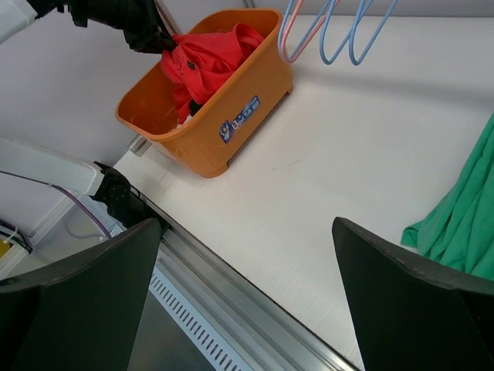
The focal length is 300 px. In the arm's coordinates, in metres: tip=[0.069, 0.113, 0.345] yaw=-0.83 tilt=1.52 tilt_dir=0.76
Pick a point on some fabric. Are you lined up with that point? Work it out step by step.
Fabric: pixel (455, 236)
Going straight down, the gripper lands at: (344, 339)
Offset right in the picture ≈ 0.156 m
Offset up in the picture ≈ 0.089 m
Picture right, in the arm's axes = (cos(yaw), sin(yaw)) = (cos(-0.83), sin(-0.83)) = (0.675, -0.738)
Picture up, in the arm's axes = (-sin(yaw), cos(yaw)) = (0.738, 0.675)
Move = offset right × picture right + offset up × picture up = 0.156 × (0.675, -0.738) + 0.089 × (0.738, 0.675) = (0.171, -0.055) m
Goal = tip + move = (0.069, 0.113) + (0.171, -0.055) = (0.240, 0.058) m
Length of the move = √(0.171² + (-0.055)²) = 0.180 m
Lined up (within 0.02 m)? 0.180 ≥ 0.02, so no
